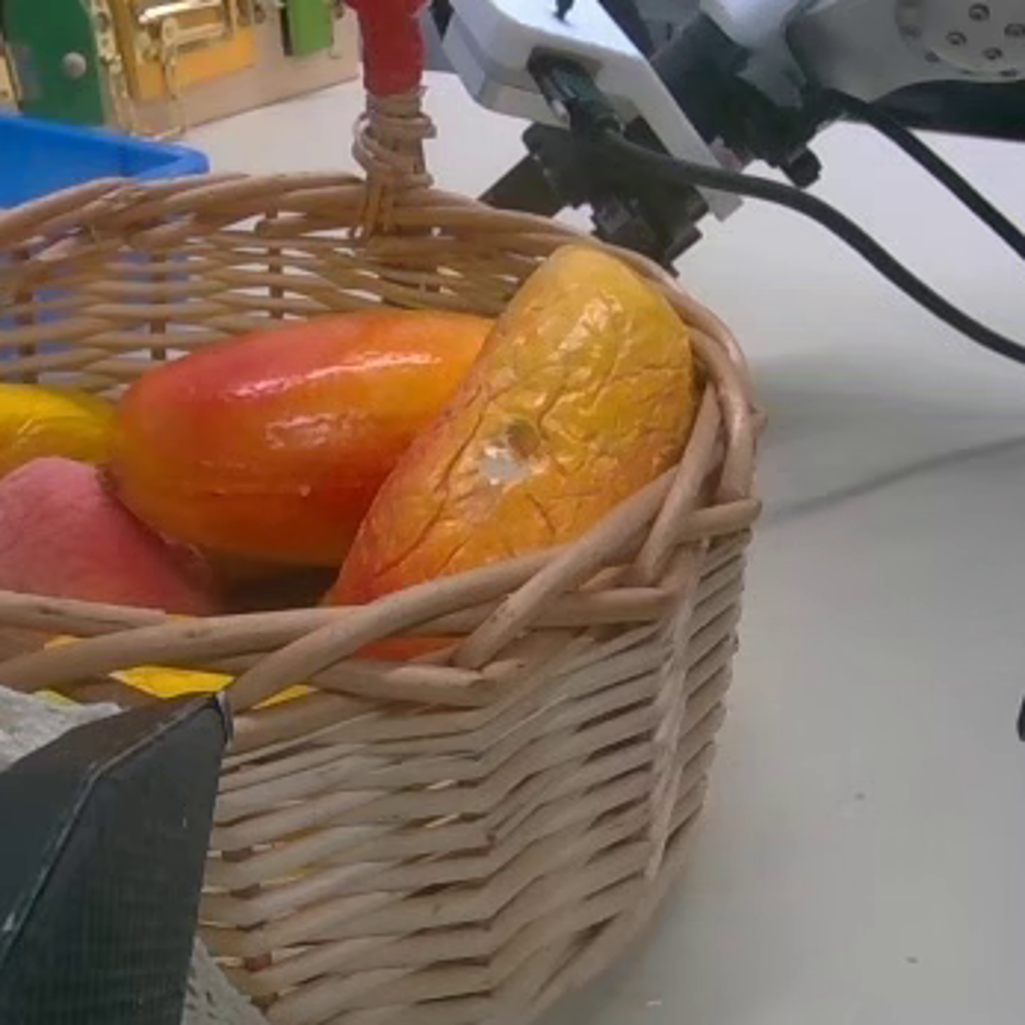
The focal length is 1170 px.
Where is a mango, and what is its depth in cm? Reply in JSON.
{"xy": [264, 438], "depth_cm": 22.7}
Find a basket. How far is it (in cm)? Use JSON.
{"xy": [453, 828], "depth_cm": 16.9}
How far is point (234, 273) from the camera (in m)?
0.296
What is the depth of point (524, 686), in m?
0.160
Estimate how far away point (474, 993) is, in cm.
19.5
